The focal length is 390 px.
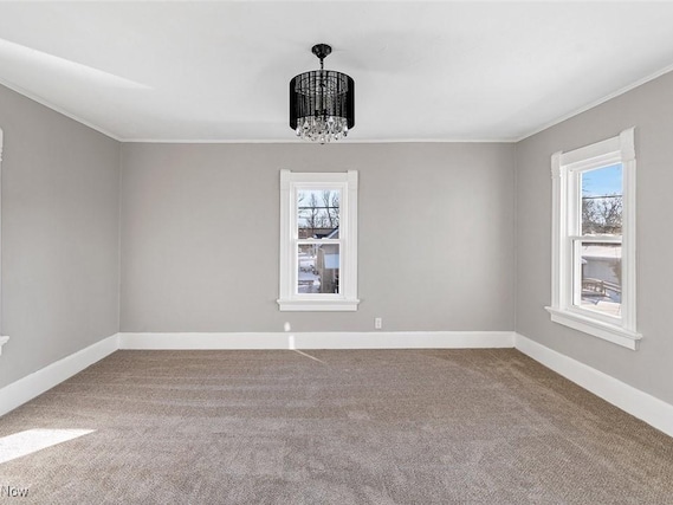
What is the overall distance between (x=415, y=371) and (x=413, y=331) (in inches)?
33.6

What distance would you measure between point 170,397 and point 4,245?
1683mm

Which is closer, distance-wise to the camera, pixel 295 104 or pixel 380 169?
pixel 295 104

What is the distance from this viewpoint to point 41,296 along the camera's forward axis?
3.35 metres

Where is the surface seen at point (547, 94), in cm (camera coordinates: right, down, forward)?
(168, -126, 312)

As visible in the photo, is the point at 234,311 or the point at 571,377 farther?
the point at 234,311

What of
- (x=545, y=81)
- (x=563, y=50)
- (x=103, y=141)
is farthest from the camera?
(x=103, y=141)

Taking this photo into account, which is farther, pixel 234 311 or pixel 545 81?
pixel 234 311

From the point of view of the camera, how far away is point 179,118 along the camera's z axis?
3792mm

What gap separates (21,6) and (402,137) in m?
3.44

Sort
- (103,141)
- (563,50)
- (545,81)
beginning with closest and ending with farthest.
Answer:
1. (563,50)
2. (545,81)
3. (103,141)

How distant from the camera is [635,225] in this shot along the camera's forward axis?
2869 millimetres

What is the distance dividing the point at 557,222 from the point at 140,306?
4.63 metres

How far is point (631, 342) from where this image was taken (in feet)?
9.52

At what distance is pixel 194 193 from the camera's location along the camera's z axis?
4.62 m

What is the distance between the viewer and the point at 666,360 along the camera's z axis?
8.65 ft

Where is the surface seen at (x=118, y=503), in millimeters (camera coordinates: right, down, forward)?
(-1073, 1238, 1954)

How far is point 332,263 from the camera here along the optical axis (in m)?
4.75

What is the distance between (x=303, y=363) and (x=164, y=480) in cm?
206

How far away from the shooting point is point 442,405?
122 inches

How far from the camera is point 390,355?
14.4 feet

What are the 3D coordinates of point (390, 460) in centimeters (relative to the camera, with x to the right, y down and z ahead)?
(32, 123, 232)

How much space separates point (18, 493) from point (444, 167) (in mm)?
4479
